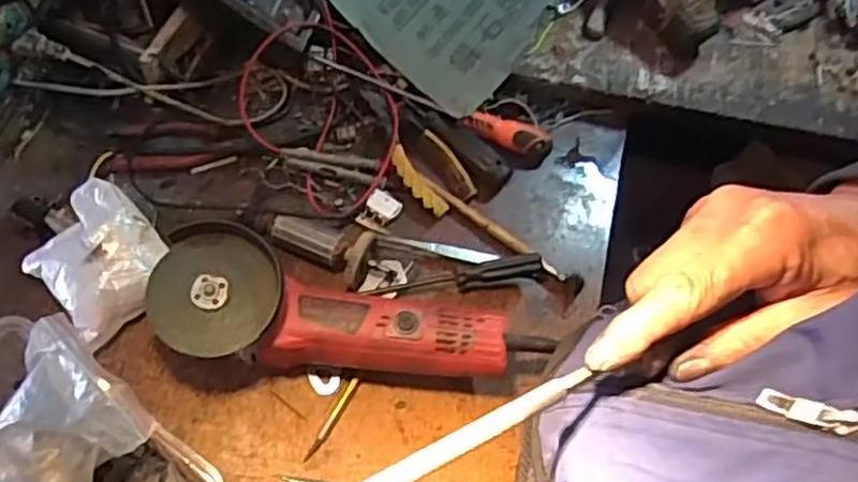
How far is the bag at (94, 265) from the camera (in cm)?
61.1
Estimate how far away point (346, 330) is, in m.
0.545
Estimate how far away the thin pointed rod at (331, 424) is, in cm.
60.5
